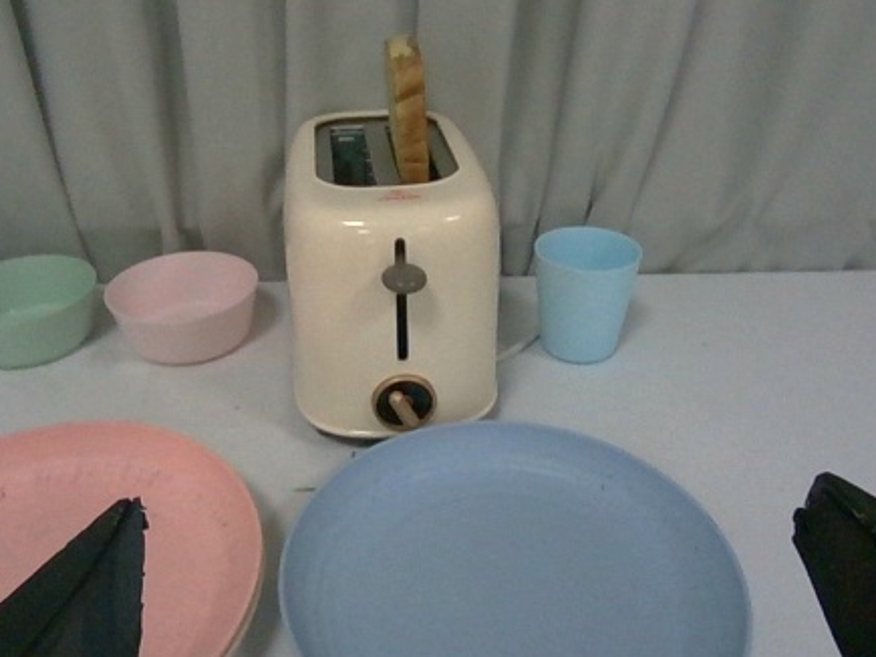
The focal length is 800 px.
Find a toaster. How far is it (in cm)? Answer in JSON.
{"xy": [393, 263], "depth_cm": 45.2}
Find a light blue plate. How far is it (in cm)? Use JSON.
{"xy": [518, 607], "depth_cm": 40.5}
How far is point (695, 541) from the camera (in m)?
0.422
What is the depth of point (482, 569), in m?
0.428
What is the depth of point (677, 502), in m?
0.440
